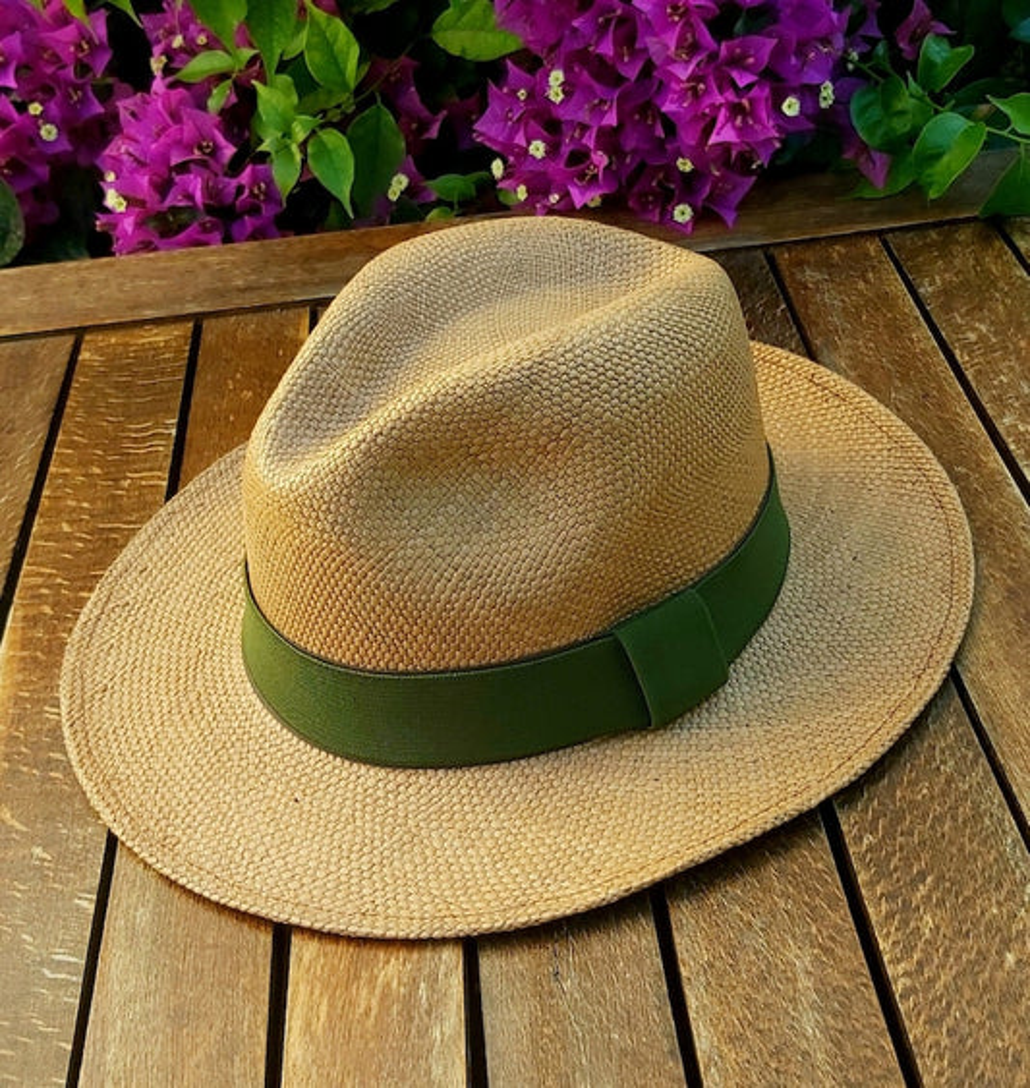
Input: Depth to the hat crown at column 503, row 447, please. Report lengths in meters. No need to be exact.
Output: 0.73 m
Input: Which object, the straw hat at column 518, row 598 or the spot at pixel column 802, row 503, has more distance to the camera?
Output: The spot at pixel column 802, row 503
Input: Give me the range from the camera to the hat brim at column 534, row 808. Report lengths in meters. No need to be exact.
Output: 0.76 m
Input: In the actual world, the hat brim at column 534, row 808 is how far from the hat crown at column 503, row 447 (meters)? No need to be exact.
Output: 0.13 m
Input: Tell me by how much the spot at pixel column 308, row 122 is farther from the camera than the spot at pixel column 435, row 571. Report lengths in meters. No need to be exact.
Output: 0.35 m
